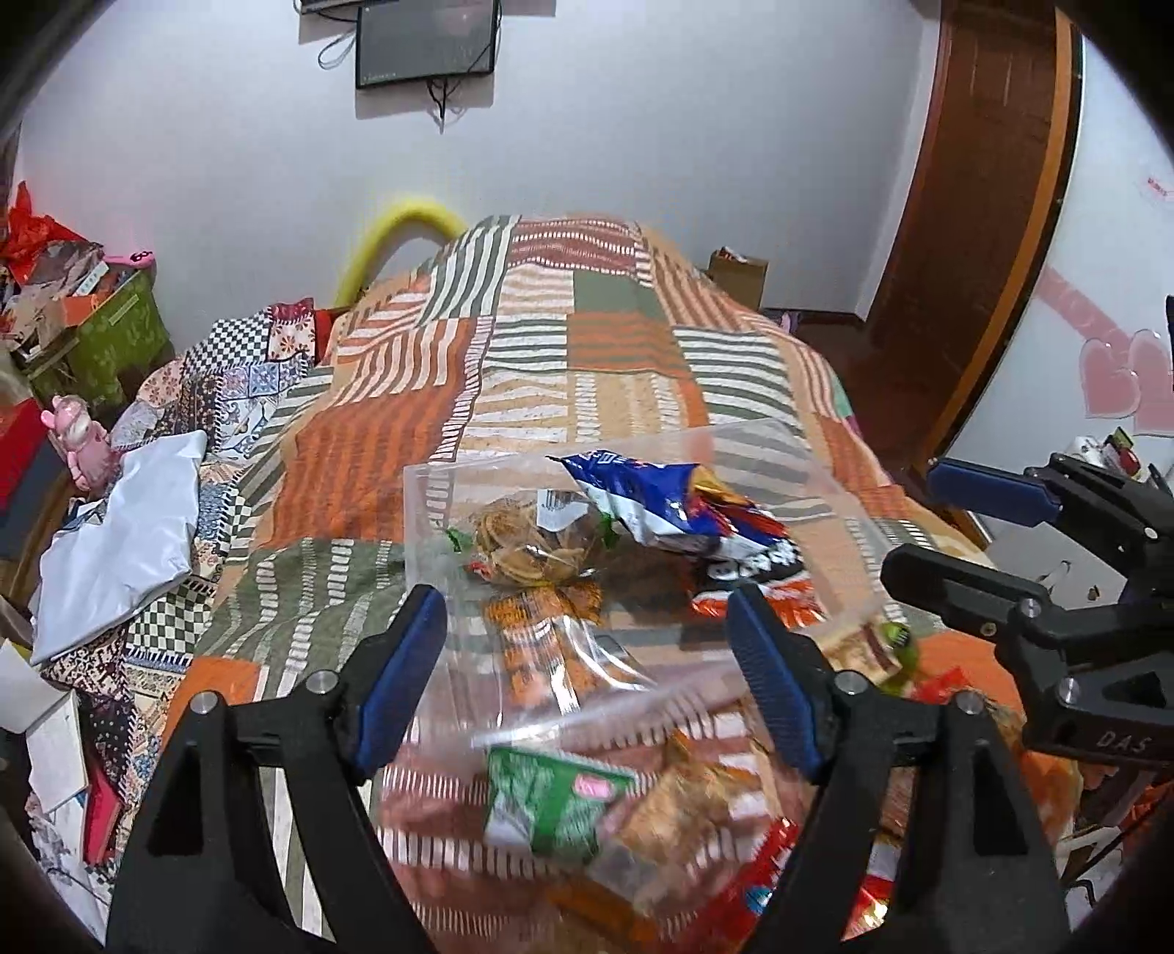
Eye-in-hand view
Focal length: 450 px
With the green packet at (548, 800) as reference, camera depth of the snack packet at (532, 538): farther.
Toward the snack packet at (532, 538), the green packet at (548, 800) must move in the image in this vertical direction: up.
